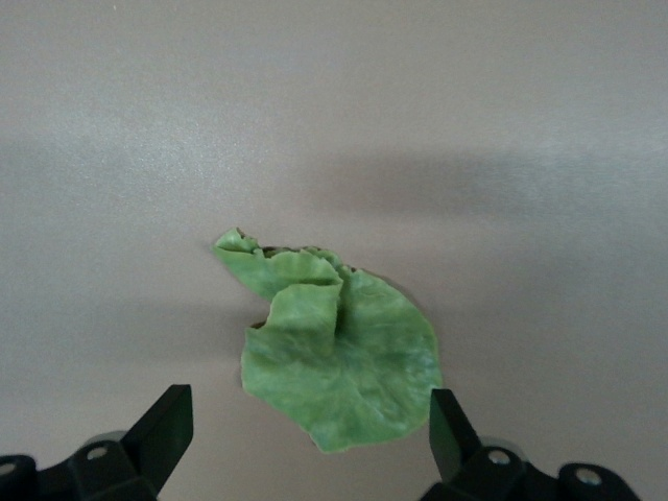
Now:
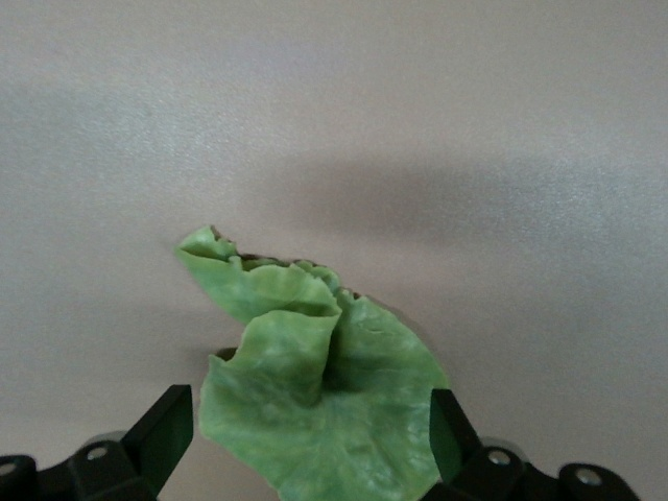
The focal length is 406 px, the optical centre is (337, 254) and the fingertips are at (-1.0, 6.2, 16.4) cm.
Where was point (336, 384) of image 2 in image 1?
[345, 340]
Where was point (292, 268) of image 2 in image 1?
[302, 253]
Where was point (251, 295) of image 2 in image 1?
[273, 277]
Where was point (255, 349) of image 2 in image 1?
[280, 316]
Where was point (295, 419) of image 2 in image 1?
[317, 370]
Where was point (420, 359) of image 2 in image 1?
[408, 313]
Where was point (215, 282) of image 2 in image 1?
[245, 270]
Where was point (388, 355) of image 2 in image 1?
[383, 312]
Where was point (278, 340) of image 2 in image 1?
[297, 307]
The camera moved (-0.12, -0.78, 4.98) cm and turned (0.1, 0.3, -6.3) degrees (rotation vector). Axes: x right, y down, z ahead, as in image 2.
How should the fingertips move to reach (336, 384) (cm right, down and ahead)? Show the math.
In image 1: (345, 340)
Lens distortion: small
Without the rotation = (345, 340) rotated by (-0.1, -0.3, 6.3) degrees = (333, 341)
Shift in y = 341 - 384 = -43 px
Pixels from centre = 341 - 254 = 87 px
Depth = (focal length × move down - pixels from centre × move ahead) / shift = (406 × (-0.78) - 87 × 4.98) / (-43) = (-316.68 - 433.26) / (-43) = -749.94 / (-43) = 17.4 cm
Right of the camera = (x - centre x) × depth / focal length = (336 - 337) × 17.4 / 406 = 0.0 cm
Down from the camera = (y - centre y) × depth / focal length = (384 - 254) × 17.4 / 406 = 5.6 cm
Offset = (right, down, depth) - fingertips = (0.0, 5.6, 17.4) - (-1.0, 6.2, 16.4) = (1.0, -0.6, 1.0) cm
Would closing now pinch that exact spot? maybe
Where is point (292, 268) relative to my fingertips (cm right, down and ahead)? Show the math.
In image 1: (302, 253)
Lens distortion: small
Without the rotation = (302, 253) rotated by (-0.1, -0.3, 6.3) degrees = (300, 250)
Shift in y = 250 - 268 = -18 px
Pixels from centre = 250 - 254 = -4 px
Depth = (focal length × move down - pixels from centre × move ahead) / shift = (406 × (-0.78) - (-4) × 4.98) / (-18) = (-316.68 - (-19.92)) / (-18) = -296.76 / (-18) = 16.5 cm
Right of the camera = (x - centre x) × depth / focal length = (292 - 337) × 16.5 / 406 = -1.8 cm
Down from the camera = (y - centre y) × depth / focal length = (268 - 254) × 16.5 / 406 = 0.6 cm
Offset = (right, down, depth) - fingertips = (-1.8, 0.6, 16.5) - (-1.0, 6.2, 16.4) = (-0.8, -5.6, 0.1) cm
Would closing now pinch that exact spot? no
